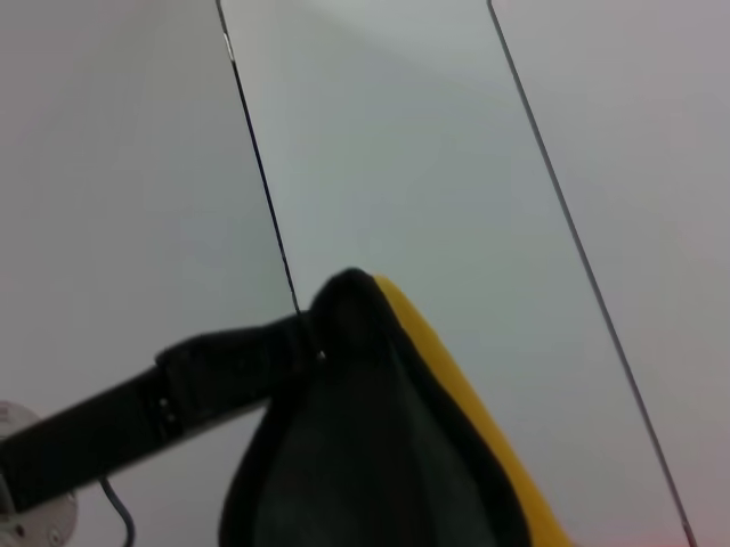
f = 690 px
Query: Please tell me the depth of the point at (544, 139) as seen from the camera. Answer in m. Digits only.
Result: 0.518
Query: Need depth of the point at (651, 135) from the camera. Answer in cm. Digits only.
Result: 45.5
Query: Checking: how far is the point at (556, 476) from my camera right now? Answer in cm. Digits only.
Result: 53.7
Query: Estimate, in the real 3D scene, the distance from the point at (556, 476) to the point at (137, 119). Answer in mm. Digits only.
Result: 562
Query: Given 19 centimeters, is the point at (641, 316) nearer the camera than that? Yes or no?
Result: No
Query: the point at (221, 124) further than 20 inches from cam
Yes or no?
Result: Yes
